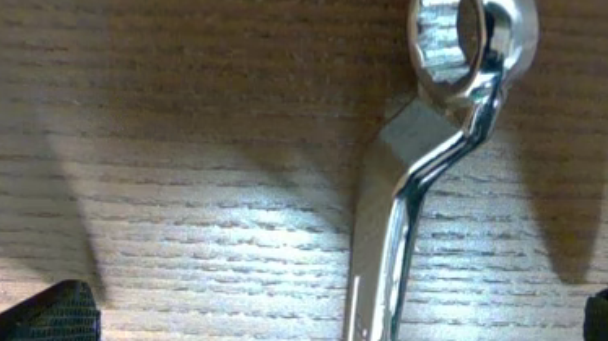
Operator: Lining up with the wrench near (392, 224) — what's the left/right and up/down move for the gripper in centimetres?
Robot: right 0.9 centimetres, then up 1.7 centimetres
